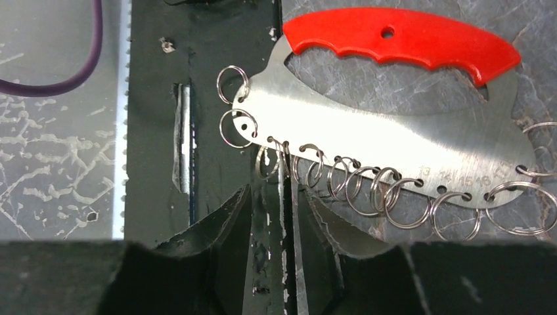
1. Is the gripper going to be short of the thin silvery metal strip at <121, 175> even after moving 80 mm in the direction it points? (Y/N)
N.
2. lateral offset of the thin silvery metal strip at <121, 175> from the gripper fingers, in millimeters? Positive means right.
-108
